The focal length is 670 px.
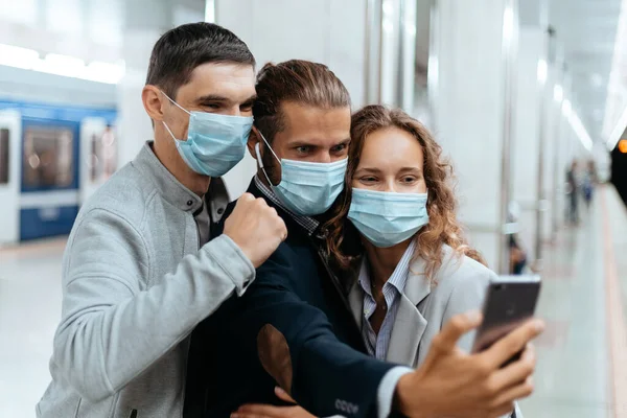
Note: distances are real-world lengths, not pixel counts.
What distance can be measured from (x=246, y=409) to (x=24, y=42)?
205 cm

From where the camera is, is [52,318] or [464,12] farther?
[464,12]

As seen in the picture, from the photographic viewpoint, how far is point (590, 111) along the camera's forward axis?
37.7 meters

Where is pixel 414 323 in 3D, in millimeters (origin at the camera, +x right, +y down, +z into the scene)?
(248, 282, 1660)

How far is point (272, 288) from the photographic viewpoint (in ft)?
4.72

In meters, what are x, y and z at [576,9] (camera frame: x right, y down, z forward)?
(4.48, -3.39, 11.49)

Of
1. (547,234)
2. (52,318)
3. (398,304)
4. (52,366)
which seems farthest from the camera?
(547,234)

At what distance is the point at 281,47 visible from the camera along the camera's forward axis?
11.2 feet

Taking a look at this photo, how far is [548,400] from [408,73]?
106 inches

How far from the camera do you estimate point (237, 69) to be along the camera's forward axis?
1.65 m

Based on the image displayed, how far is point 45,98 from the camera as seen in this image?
6277 mm

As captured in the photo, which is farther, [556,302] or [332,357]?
[556,302]

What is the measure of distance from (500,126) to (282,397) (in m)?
5.24

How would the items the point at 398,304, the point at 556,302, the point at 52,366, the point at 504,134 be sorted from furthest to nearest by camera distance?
the point at 556,302 > the point at 504,134 > the point at 398,304 > the point at 52,366

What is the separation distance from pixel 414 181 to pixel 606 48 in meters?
15.9

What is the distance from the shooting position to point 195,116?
1678 mm

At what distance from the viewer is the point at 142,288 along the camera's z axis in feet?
4.87

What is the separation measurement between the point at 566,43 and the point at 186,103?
15410 mm

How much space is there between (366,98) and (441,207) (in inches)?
68.0

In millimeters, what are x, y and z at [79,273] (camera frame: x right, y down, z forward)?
(-459, 126, 1323)

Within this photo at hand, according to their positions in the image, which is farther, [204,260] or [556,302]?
[556,302]

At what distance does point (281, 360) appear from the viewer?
1312 mm

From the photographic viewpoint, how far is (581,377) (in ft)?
18.6
